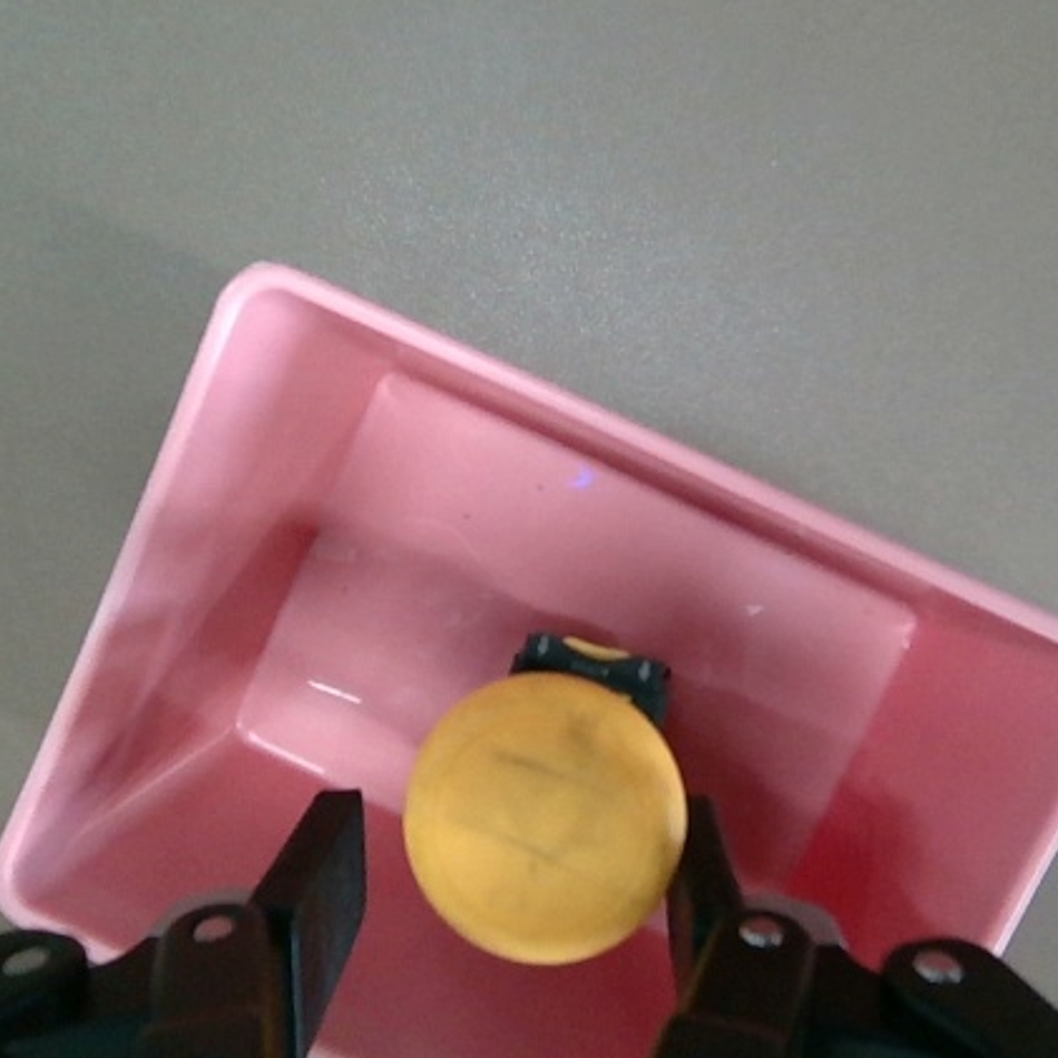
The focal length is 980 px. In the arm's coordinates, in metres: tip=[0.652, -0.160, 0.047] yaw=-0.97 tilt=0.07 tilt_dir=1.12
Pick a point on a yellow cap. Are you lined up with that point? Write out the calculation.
Yellow cap: at (541, 823)
Going straight down, the gripper lands at: (520, 850)
Offset right in the picture ≈ 0.005 m
Offset up in the picture ≈ 0.013 m
Picture right, in the arm's axes = (cos(yaw), sin(yaw)) = (cos(-0.97), sin(-0.97)) = (0.565, -0.825)
Picture up, in the arm's axes = (-sin(yaw), cos(yaw)) = (0.825, 0.565)
Move = offset right × picture right + offset up × picture up = 0.005 × (0.565, -0.825) + 0.013 × (0.825, 0.565) = (0.014, 0.003) m
Target = tip + move = (0.652, -0.160) + (0.014, 0.003) = (0.666, -0.157) m
Length of the move = √(0.014² + 0.003²) = 0.014 m
Lined up (within 0.02 m)? 0.014 < 0.02, so yes
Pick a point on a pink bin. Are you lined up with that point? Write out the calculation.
Pink bin: at (189, 531)
Going straight down, the gripper lands at: (520, 850)
Offset right in the picture ≈ -0.051 m
Offset up in the picture ≈ 0.055 m
Picture right, in the arm's axes = (cos(yaw), sin(yaw)) = (cos(-0.97), sin(-0.97)) = (0.565, -0.825)
Picture up, in the arm's axes = (-sin(yaw), cos(yaw)) = (0.825, 0.565)
Move = offset right × picture right + offset up × picture up = -0.051 × (0.565, -0.825) + 0.055 × (0.825, 0.565) = (0.017, 0.073) m
Target = tip + move = (0.652, -0.160) + (0.017, 0.073) = (0.669, -0.087) m
Length of the move = √(0.017² + 0.073²) = 0.075 m
Lined up (within 0.02 m)? 0.075 ≥ 0.02, so no
